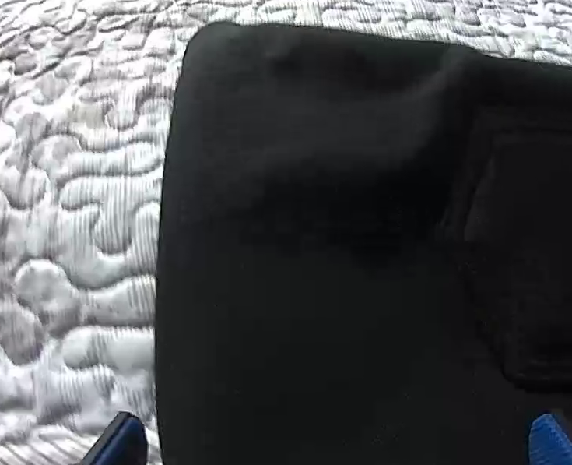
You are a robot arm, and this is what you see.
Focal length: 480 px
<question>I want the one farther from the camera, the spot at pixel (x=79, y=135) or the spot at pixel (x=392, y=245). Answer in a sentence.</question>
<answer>The spot at pixel (x=79, y=135) is further away.</answer>
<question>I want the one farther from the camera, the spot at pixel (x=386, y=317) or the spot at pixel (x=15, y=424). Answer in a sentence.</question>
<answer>The spot at pixel (x=15, y=424) is further away.</answer>
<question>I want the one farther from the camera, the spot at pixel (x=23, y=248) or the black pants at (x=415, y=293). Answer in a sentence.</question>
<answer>The spot at pixel (x=23, y=248) is further away.</answer>
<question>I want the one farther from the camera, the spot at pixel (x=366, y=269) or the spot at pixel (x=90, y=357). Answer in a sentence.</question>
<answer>The spot at pixel (x=90, y=357) is further away.</answer>
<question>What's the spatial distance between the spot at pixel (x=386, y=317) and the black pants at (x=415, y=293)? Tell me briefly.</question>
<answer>Roughly 13 mm.</answer>
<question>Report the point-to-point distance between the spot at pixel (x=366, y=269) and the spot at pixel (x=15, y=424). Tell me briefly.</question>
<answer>About 151 mm, straight-line.</answer>
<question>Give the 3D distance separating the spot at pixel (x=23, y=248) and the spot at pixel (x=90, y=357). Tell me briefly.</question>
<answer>Estimated: 62 mm.</answer>
